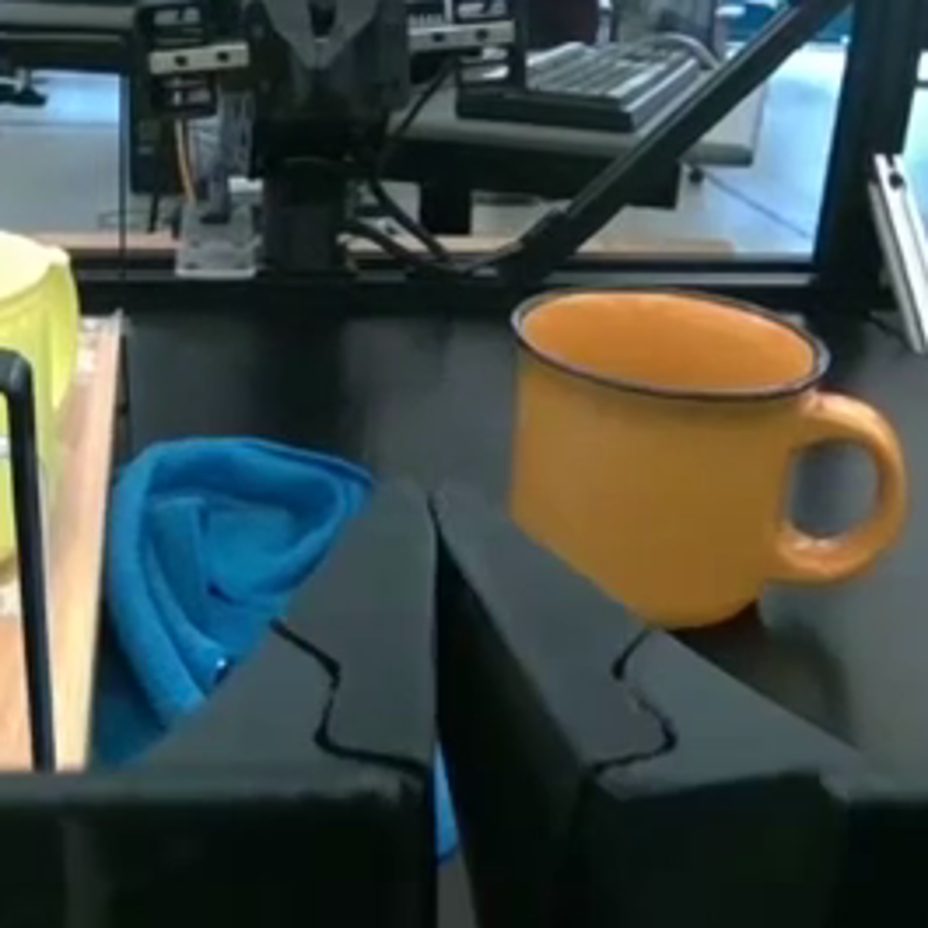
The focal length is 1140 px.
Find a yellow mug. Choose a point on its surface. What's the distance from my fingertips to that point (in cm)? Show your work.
Where the fingertips would meet: at (429, 544), depth ≈ 11.0 cm
Yellow mug: at (677, 411), depth ≈ 35.8 cm
Ahead = object depth - fingertip depth = 35.8 - 11.0 = 24.8 cm
Right of the fingertips ≈ 10.1 cm
Down from the fingertips ≈ 0.2 cm
Total distance = sqrt(ahead^2 + right^2 + down^2) = sqrt(24.8^2 + 10.1^2 + 0.2^2) = 26.8 cm
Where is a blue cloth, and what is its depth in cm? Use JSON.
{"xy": [232, 509], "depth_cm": 43.3}
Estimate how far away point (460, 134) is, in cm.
96.7
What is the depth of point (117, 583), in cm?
34.6
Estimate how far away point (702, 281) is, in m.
0.753
